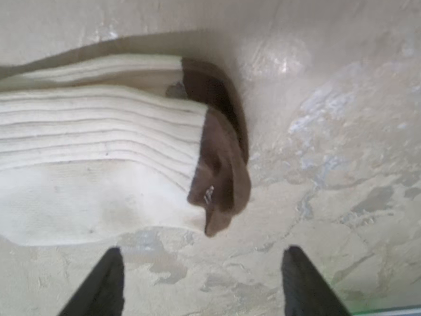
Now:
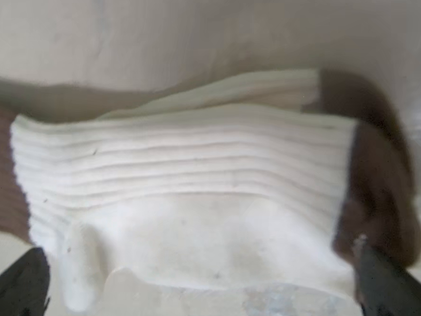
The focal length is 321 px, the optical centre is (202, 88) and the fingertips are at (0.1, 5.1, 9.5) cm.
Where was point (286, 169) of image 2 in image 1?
[151, 141]
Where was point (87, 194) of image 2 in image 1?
out of view
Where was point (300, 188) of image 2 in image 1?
[163, 156]
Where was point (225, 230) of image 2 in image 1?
[98, 192]
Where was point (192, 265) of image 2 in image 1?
[66, 225]
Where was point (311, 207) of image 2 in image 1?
[172, 170]
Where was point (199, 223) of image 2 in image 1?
[73, 188]
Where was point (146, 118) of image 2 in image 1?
[8, 94]
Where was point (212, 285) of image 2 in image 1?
[87, 239]
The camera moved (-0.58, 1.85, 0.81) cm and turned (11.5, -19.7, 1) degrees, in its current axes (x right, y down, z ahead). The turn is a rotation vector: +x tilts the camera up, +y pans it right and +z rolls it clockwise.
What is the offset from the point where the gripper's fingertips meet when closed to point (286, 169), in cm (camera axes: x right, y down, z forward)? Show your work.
In image 1: (151, 141)
Lens distortion: small
Corrected for the turn = (151, 141) rotated by (-11.5, 19.7, -1) degrees = (265, 211)
Disparity in y = 211 - 169 = 42 px
Pixels from centre = 211 - 88 = 123 px
Depth = (focal length * move down - pixels from centre * move ahead) / disparity = (321 * 1.85 - 123 * 0.81) / 42 = (593.85 - 99.63) / 42 = 494.22 / 42 = 11.8 cm
Right of the camera: about 3.1 cm
Down from the camera: about 2.8 cm
From the fingertips = (right, down, depth) - fingertips = (3.1, 2.8, 11.8) - (0.1, 5.1, 9.5) = (3.0, -2.3, 2.3) cm
Between the fingers? no
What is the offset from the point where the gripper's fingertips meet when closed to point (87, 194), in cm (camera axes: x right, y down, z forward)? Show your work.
In image 1: out of view, so can't triangulate
Depth by eye: about 14.4 cm
Right of the camera: about -5.2 cm
Down from the camera: about 4.5 cm
From the fingertips = (right, down, depth) - fingertips = (-5.2, 4.5, 14.4) - (0.1, 5.1, 9.5) = (-5.3, -0.6, 4.9) cm
Between the fingers? no
